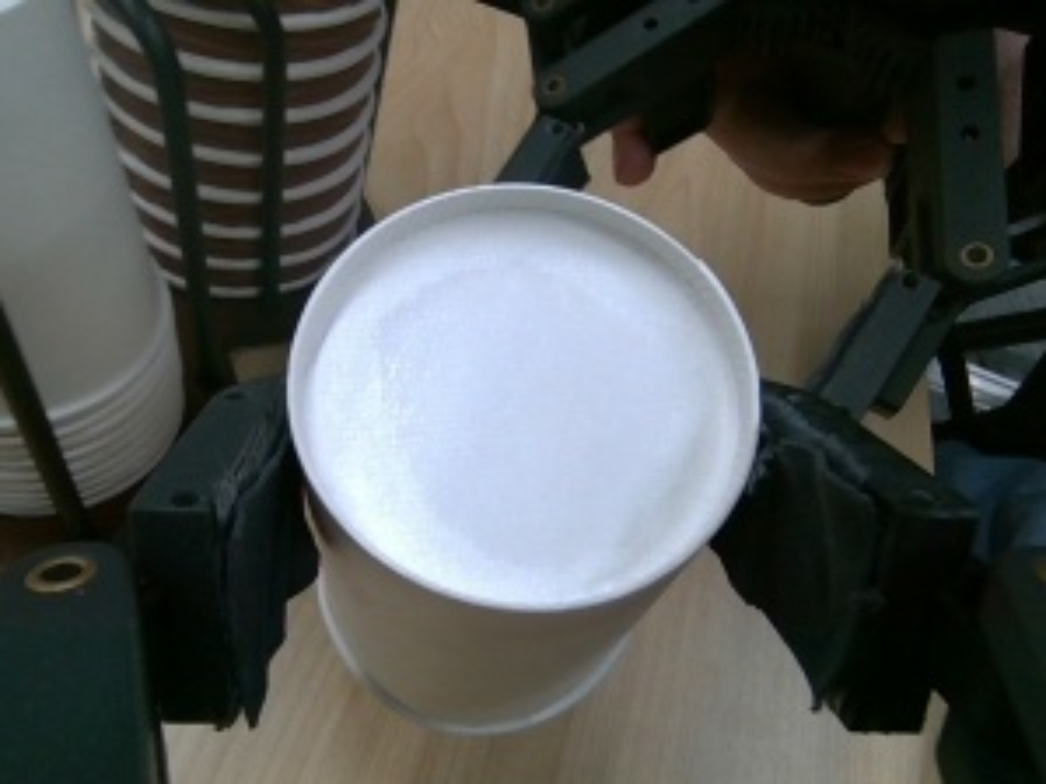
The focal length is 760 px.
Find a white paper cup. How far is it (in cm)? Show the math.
Location: (523, 372)
Edge pixels: (309, 301), (669, 578)
Size in pixels = √((669 - 309)² + (578 - 301)²) = 454 px
Actual size ≈ 5.1 cm
Depth = focal length × actual size / size in pixels = 760 × 5.1 / 454 = 8.5 cm
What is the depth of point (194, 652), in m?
0.077
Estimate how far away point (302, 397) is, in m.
0.088
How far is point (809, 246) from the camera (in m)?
0.365
